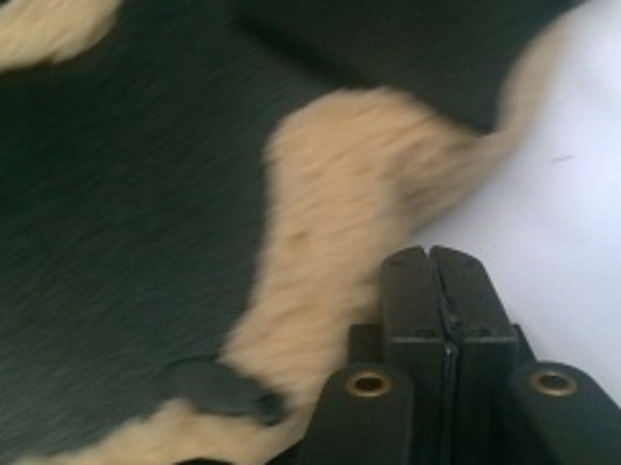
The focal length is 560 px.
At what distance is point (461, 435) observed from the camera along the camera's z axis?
0.252 feet

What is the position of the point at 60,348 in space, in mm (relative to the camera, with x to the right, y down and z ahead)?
(-42, 20, 100)

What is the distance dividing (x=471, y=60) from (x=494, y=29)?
13 millimetres

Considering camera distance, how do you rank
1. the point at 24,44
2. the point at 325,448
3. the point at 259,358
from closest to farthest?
the point at 325,448
the point at 259,358
the point at 24,44

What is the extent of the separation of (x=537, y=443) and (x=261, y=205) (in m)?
0.072

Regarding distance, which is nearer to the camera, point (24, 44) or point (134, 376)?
point (134, 376)

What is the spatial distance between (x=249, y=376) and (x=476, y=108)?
79mm

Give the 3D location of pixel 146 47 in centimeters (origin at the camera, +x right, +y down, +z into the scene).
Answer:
(-3.4, -4.0, 12.6)

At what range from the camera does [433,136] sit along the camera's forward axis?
12.2cm

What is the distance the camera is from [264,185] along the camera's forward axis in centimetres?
11.7

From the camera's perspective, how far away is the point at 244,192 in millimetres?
116

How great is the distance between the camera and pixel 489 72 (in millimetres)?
133

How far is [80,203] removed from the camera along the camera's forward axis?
0.364ft

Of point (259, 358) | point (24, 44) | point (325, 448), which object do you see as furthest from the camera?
point (24, 44)

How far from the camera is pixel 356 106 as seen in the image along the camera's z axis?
0.126 metres

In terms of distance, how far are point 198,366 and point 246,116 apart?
56 mm

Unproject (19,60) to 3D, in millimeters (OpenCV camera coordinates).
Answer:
(-56, -34, 118)

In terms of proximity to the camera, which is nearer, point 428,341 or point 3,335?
point 428,341

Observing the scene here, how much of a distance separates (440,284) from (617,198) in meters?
0.076

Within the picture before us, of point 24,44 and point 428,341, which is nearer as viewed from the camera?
point 428,341

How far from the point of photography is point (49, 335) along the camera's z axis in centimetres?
10.0

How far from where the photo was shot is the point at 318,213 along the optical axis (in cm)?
11.3

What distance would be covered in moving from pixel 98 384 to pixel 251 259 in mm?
34
